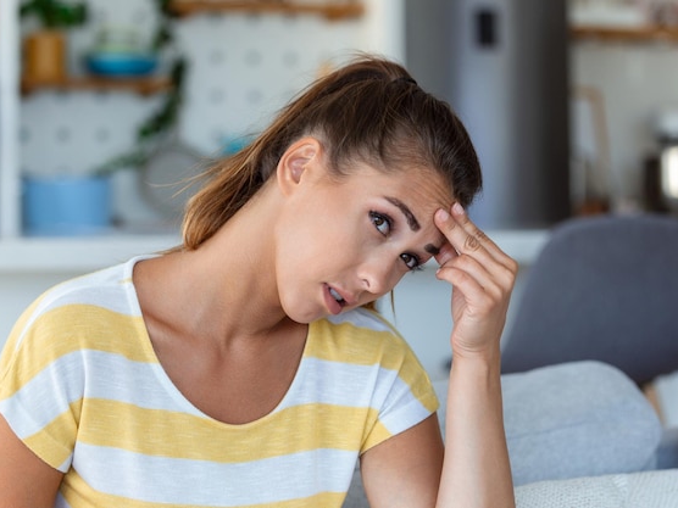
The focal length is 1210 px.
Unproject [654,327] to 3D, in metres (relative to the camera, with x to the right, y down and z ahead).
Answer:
(0.71, 0.17, 2.74)

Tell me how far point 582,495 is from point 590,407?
22cm

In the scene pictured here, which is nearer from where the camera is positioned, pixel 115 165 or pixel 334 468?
pixel 334 468

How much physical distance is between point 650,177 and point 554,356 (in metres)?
1.94

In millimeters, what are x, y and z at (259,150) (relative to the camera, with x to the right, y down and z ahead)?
(-82, -107, 1248)

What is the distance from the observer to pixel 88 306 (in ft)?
3.71

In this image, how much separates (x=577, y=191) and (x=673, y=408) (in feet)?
3.35

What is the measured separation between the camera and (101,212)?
3.47 meters

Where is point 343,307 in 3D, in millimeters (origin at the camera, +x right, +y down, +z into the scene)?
(4, 52, 1175)

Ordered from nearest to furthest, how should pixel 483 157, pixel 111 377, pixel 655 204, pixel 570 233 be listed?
pixel 111 377 < pixel 570 233 < pixel 483 157 < pixel 655 204

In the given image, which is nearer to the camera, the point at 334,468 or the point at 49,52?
the point at 334,468

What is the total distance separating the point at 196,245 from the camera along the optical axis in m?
1.25

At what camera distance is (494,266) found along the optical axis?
1237 mm

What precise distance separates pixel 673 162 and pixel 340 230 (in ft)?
10.6

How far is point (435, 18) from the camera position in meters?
3.46

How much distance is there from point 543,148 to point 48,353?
261 centimetres

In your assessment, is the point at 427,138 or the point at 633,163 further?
the point at 633,163

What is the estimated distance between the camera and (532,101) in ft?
11.5

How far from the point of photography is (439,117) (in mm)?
1224

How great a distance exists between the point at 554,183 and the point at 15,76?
1549 mm

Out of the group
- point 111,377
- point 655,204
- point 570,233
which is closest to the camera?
point 111,377

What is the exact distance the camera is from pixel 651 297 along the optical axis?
2732mm

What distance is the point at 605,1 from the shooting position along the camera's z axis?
451 cm
